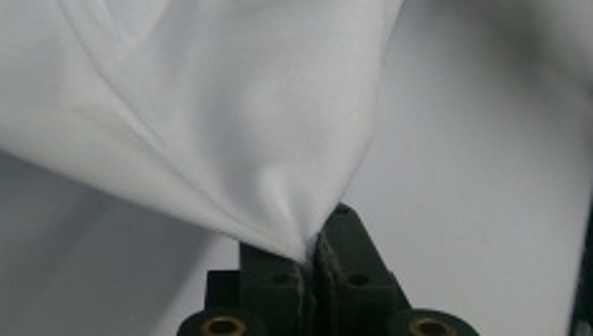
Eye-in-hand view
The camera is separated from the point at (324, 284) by 3.4 in.
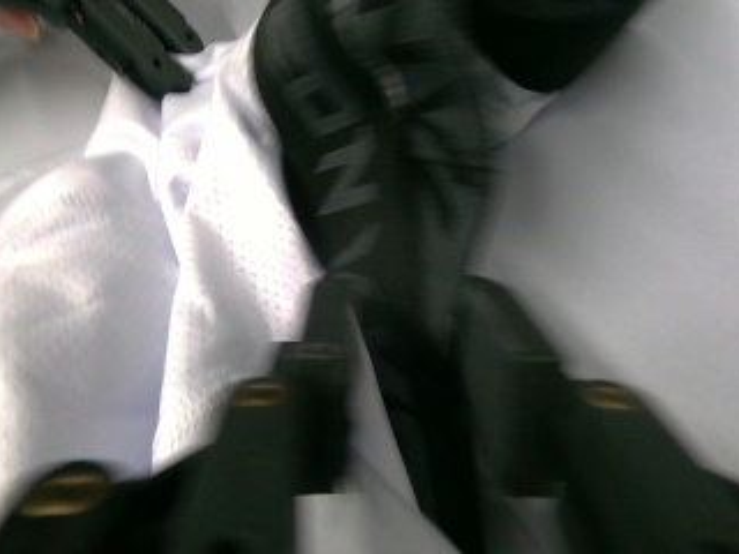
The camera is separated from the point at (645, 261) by 4.8 in.
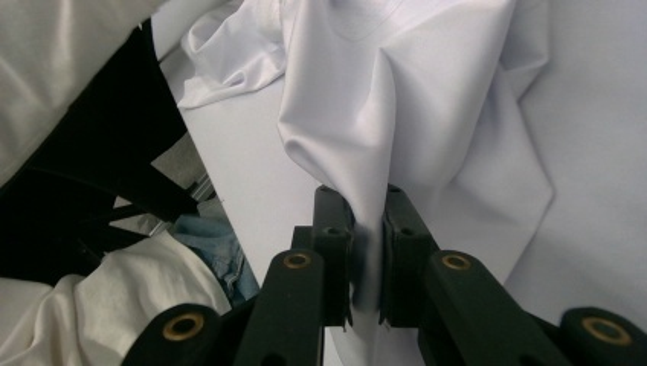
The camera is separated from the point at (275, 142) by 8.3 in.
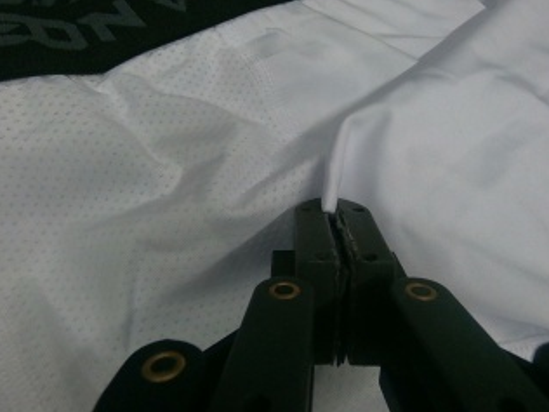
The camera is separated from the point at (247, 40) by 5.8 in.
